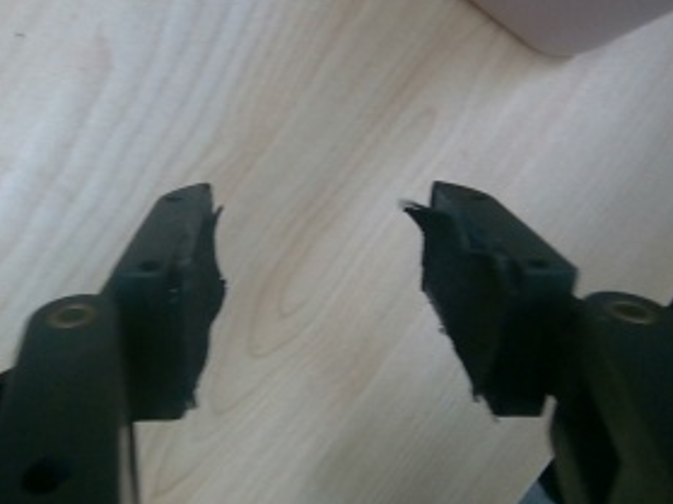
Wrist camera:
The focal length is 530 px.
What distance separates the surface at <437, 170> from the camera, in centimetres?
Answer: Approximately 21.8 centimetres.
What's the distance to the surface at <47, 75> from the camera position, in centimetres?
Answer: About 20.4 centimetres from the camera.
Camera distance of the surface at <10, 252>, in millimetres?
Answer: 211 millimetres, roughly.
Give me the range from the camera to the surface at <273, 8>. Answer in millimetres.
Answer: Around 207 millimetres.
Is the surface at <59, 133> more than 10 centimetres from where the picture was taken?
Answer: Yes.
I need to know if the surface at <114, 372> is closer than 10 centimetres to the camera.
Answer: Yes.
